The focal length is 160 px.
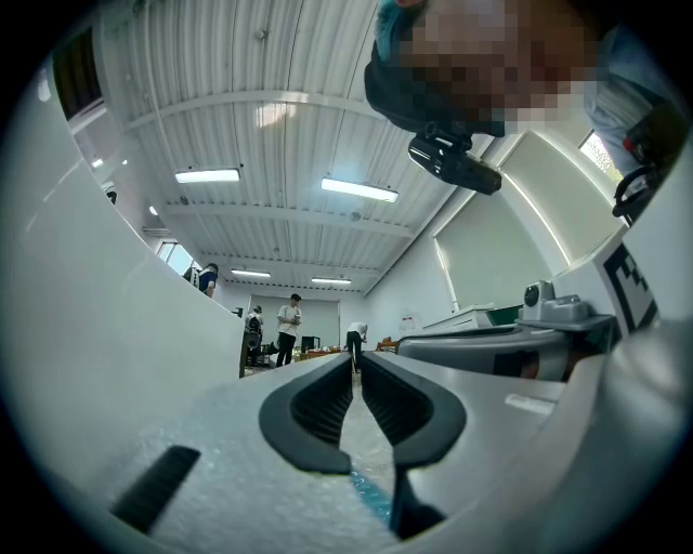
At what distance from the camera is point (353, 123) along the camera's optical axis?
5.521ft

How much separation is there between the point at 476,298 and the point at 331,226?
9.748 feet

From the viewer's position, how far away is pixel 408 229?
11.406ft

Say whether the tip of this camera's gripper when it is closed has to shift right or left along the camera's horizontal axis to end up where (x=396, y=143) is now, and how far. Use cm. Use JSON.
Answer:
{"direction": "right", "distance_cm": 64.3}

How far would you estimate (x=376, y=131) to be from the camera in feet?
5.852

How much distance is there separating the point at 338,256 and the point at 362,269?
3.183 ft

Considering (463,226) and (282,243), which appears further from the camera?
(282,243)

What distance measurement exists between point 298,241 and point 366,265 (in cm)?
210.2

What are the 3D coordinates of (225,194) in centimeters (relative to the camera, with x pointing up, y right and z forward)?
(144.5, -221.7, 231.2)

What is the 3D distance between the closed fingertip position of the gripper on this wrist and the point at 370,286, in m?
5.637

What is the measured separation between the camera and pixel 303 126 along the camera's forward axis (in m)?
1.638

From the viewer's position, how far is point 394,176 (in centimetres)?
243.0

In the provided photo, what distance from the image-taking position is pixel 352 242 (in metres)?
3.881

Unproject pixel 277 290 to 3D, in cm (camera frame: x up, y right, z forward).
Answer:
(-50.9, -251.2, 532.1)

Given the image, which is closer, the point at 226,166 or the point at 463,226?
the point at 226,166

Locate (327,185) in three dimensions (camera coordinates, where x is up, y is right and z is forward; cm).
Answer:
(129.5, -33.9, 216.6)

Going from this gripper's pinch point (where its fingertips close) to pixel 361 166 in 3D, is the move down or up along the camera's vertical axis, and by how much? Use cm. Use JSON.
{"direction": "up", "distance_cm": 174.0}

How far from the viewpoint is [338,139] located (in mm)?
1853

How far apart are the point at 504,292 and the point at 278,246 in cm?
443.8

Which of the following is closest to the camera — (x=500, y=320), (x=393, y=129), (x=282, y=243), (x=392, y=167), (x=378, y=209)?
(x=500, y=320)

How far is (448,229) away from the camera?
2.800 meters

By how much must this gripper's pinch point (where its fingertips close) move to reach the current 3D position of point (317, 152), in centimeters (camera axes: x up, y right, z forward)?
(181.6, -48.3, 187.6)

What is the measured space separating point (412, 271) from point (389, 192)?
205.8cm

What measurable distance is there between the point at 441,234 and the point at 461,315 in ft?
6.027

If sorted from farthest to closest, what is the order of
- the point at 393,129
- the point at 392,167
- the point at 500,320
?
1. the point at 392,167
2. the point at 393,129
3. the point at 500,320

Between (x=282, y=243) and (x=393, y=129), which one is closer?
(x=393, y=129)

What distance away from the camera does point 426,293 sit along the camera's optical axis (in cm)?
321.9
